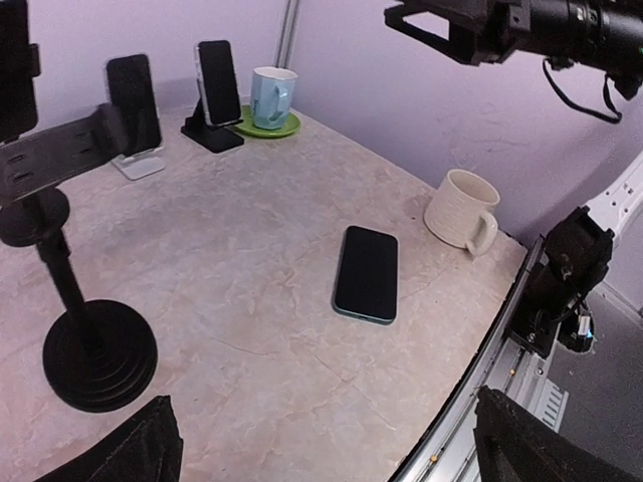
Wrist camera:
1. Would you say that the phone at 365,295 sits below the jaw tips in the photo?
no
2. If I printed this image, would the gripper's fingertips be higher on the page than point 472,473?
yes
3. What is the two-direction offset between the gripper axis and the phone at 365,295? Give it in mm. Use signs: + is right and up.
[47, -138]
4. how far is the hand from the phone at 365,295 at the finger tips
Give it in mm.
298
